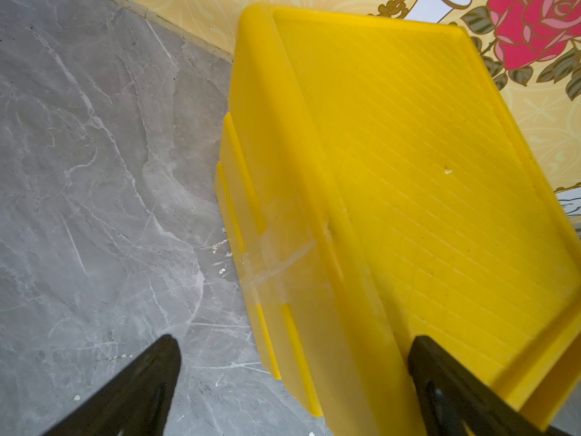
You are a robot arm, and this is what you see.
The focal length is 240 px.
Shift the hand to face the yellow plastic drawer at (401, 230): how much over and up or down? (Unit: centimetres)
right by 5.2 centimetres, up by 2.9 centimetres
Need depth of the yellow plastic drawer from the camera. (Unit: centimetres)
11.5 centimetres
